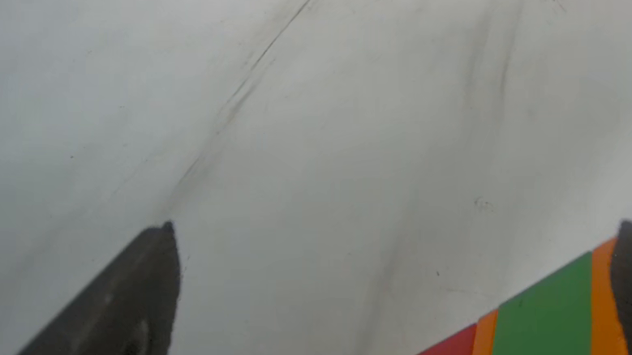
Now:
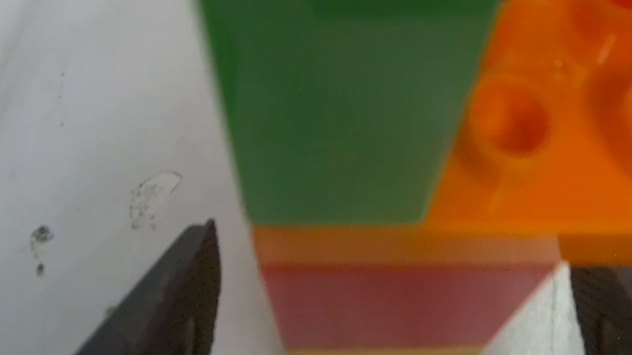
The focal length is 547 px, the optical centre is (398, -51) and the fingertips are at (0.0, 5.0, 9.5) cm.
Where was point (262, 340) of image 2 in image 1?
out of view
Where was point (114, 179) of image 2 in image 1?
out of view
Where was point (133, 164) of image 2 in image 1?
[217, 348]
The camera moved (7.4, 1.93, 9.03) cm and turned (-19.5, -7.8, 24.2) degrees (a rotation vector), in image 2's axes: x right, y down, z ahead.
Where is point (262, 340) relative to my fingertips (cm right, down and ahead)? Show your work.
Match in image 1: out of view, so can't triangulate
Estimated depth ≈ 11.7 cm
Right of the camera ≈ -2.9 cm
Down from the camera ≈ 7.9 cm
Offset = (right, down, depth) - fingertips = (-2.9, 7.9, 11.7) - (0.0, 5.0, 9.5) = (-2.9, 2.9, 2.2) cm
If I closed now, would that point be between the fingertips? no
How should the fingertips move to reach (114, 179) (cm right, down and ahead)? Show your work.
Match in image 1: out of view, so can't triangulate
Estimated depth ≈ 13.0 cm
Right of the camera ≈ -6.8 cm
Down from the camera ≈ 5.1 cm
Offset = (right, down, depth) - fingertips = (-6.8, 5.1, 13.0) - (0.0, 5.0, 9.5) = (-6.8, 0.1, 3.5) cm
If I closed now, would that point be between the fingertips? no
